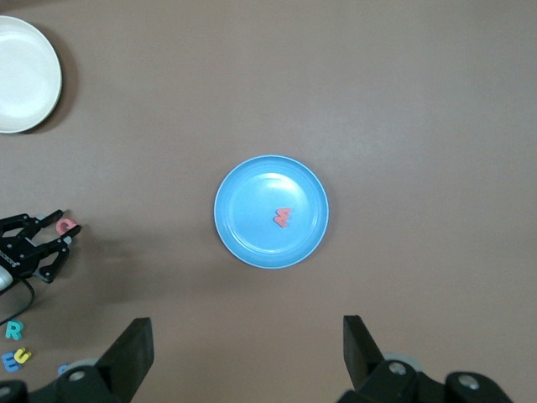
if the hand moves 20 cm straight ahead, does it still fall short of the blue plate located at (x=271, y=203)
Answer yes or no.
Yes
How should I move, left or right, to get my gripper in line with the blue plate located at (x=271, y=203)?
Right
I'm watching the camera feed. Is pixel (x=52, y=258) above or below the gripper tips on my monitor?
Above
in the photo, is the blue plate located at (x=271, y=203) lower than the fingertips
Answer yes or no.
No
